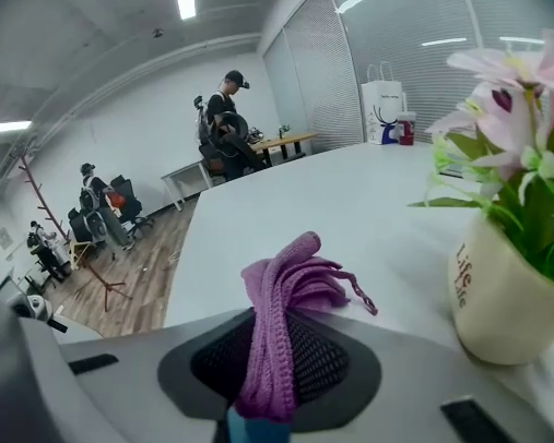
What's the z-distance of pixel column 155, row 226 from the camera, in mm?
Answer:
2760
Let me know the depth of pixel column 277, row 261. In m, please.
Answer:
0.117
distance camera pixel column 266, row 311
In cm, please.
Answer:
9.4
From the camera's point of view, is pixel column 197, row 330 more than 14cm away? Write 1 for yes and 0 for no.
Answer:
0
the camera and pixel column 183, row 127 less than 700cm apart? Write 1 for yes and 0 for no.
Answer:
1
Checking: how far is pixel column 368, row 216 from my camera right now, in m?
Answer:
0.232
